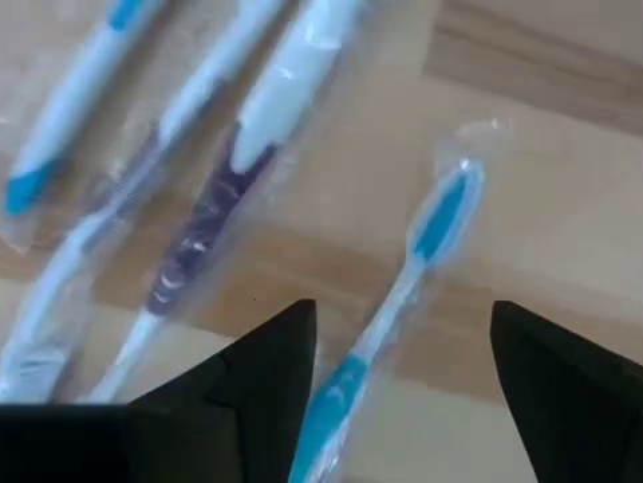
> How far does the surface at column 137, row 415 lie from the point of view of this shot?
3.9 centimeters
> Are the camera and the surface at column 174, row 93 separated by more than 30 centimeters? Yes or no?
no
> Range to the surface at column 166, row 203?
13.0 centimeters
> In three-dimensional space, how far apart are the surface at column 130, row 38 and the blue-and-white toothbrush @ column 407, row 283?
10.1 centimeters
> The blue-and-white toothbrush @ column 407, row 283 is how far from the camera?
12.7 centimeters
